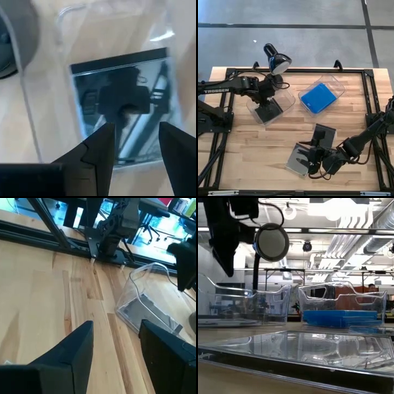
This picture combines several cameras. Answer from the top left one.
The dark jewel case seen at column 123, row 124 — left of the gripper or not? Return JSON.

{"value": true}

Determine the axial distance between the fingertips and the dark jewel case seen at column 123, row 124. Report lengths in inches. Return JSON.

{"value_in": 4.3}

